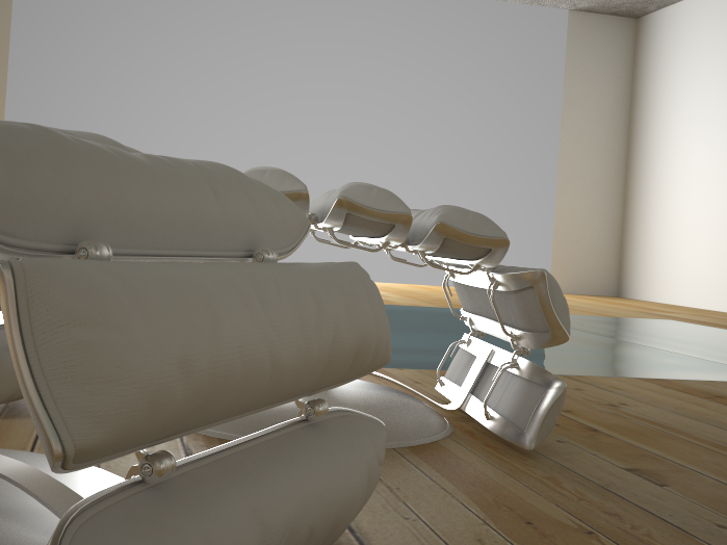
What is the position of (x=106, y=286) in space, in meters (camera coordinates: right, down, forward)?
(-0.16, 0.01, 0.55)

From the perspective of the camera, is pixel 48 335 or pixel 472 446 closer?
pixel 48 335

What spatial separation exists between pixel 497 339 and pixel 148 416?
9.62 feet

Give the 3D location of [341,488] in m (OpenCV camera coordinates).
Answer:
(-0.02, 0.20, 0.87)

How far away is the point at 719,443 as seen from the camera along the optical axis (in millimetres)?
1736

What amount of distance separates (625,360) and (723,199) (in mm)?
4312

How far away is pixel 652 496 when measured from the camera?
1.31 meters

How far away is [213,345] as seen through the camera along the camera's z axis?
0.62 meters

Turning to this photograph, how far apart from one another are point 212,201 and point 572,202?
7.48m

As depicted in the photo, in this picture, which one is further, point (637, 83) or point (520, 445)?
point (637, 83)

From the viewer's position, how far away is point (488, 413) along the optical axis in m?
1.57

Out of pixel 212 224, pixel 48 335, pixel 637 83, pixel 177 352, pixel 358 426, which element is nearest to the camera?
pixel 48 335

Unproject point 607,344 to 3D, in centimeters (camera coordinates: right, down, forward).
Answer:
(92, 27, 354)

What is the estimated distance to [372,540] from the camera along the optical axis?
1019 millimetres

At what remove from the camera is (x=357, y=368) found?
3.03 ft

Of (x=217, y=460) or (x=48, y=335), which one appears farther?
(x=217, y=460)

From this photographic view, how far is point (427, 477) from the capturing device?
131 centimetres

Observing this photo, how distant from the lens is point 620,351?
3337 millimetres

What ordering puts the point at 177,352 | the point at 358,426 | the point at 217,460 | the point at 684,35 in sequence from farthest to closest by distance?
the point at 684,35 > the point at 358,426 > the point at 217,460 > the point at 177,352

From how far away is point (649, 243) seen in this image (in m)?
7.78

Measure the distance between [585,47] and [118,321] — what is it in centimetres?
801

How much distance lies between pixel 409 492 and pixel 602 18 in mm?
7542

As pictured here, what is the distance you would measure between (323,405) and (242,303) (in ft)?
0.84
